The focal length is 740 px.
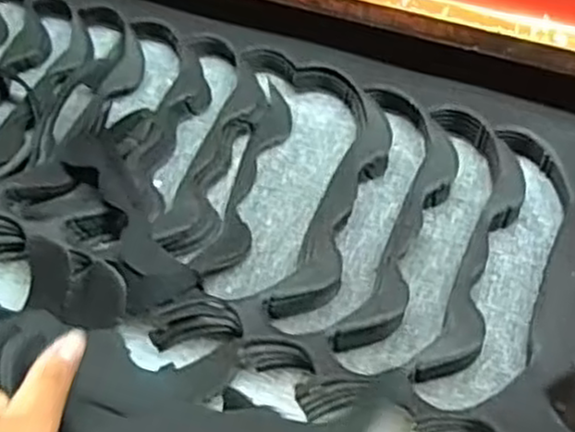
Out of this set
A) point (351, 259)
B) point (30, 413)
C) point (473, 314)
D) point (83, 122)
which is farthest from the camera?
point (83, 122)

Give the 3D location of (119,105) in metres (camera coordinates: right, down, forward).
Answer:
(-0.140, -0.092, 0.612)

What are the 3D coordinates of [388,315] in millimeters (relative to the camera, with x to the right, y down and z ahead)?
(65, 64, 479)

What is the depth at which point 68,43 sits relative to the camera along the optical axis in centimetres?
66.7

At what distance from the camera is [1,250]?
538 millimetres

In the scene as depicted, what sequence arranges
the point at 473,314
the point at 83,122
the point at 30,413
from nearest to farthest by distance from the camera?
the point at 30,413 < the point at 473,314 < the point at 83,122

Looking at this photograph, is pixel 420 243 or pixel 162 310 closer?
pixel 162 310

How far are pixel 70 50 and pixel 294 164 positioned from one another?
230mm

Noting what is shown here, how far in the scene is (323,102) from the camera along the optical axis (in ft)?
2.022

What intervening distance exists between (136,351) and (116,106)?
0.221 m

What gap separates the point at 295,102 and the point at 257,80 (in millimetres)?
36

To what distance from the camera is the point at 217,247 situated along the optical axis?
20.44 inches

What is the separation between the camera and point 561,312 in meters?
0.466

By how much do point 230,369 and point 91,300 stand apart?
0.106 meters

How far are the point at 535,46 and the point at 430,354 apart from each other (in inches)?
9.25

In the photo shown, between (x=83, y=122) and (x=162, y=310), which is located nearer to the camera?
(x=162, y=310)

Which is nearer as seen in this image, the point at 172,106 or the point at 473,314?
the point at 473,314

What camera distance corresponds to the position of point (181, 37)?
62.5cm

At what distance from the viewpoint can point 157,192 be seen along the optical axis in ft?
1.887

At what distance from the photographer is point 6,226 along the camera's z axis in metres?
0.527

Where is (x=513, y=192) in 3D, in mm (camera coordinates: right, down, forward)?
(160, -17, 519)

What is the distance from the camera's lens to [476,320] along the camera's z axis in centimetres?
46.9

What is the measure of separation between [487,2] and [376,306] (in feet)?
0.796
